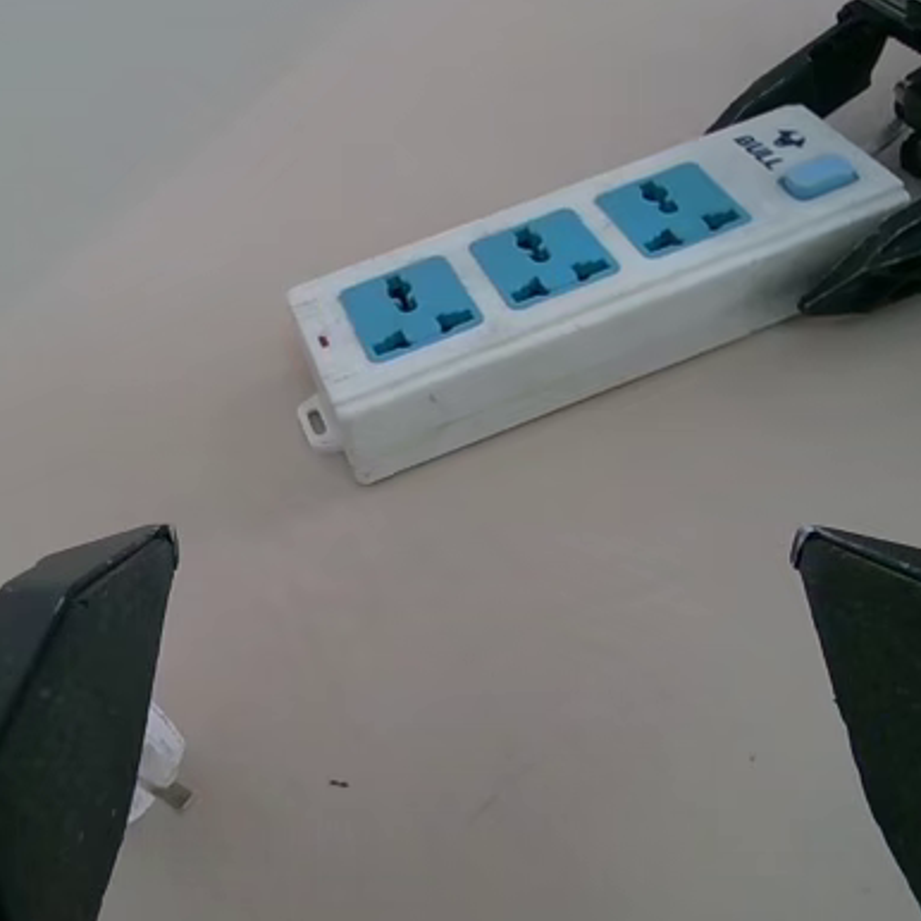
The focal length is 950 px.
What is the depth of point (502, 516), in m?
0.248
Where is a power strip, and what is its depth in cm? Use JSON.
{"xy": [444, 342], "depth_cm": 24.3}
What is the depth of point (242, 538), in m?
0.258
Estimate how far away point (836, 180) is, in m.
0.251
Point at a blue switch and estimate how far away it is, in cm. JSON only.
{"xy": [831, 172], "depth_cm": 25.2}
